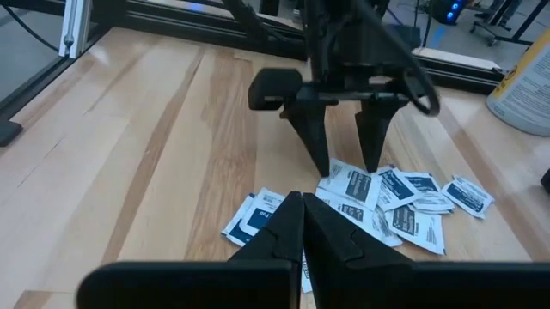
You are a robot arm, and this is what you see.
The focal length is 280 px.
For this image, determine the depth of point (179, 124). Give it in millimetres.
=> 297 millimetres
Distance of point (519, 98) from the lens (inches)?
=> 16.5 inches
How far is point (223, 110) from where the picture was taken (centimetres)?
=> 33.0 centimetres
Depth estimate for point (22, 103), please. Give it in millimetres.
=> 275 millimetres
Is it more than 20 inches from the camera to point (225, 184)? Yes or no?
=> No
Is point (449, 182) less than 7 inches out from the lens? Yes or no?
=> No
